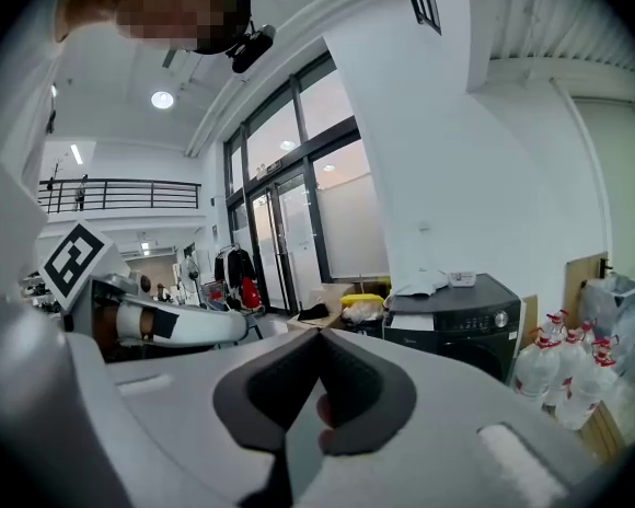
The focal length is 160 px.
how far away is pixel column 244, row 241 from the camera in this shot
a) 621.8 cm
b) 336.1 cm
b

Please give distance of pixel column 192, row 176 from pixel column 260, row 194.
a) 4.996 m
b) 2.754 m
b

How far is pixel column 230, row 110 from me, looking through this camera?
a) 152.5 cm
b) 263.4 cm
b

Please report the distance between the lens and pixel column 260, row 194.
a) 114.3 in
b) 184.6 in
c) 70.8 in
a

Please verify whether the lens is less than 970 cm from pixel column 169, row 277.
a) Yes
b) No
a

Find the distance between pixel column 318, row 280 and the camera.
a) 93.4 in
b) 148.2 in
a

